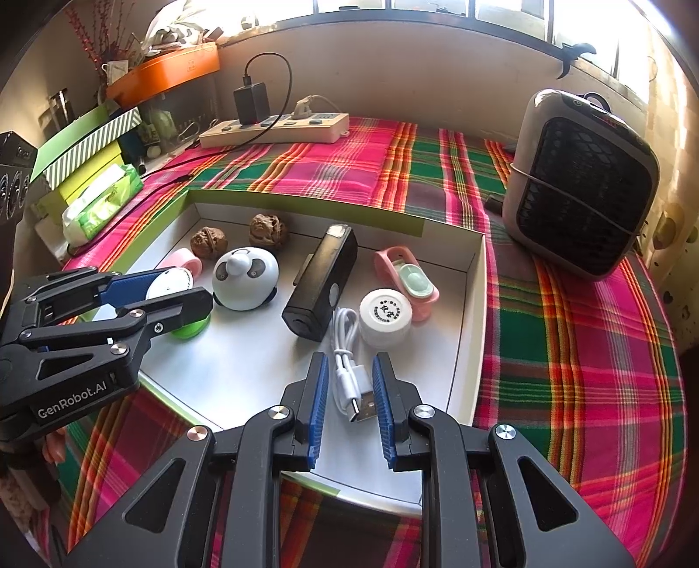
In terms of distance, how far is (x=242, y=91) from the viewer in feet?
0.995

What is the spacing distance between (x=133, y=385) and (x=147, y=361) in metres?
0.084

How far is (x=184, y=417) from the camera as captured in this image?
8.5cm

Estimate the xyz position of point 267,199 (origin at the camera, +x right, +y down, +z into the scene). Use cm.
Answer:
(-5.8, -6.9, 18.2)

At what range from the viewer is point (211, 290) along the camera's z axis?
170 millimetres

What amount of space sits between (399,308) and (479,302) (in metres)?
0.040

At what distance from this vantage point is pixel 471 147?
12.67 inches

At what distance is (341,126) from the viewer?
1.083 ft

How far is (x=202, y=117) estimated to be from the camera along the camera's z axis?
0.442 meters

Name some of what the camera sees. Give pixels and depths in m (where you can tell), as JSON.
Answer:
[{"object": "white foil lid", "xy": [168, 282], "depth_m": 0.134}, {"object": "coiled white USB cable", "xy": [350, 376]}]

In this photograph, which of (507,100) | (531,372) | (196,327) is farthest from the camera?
(507,100)

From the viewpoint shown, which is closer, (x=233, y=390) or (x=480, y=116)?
(x=233, y=390)

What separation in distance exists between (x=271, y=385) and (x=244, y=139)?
0.379 m

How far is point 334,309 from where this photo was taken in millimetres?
148

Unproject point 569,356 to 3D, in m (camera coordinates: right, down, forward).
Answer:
(0.145, 0.041, 0.127)

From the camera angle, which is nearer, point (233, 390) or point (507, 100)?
point (233, 390)

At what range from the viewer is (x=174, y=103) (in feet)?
1.171

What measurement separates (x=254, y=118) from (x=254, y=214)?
0.266 meters
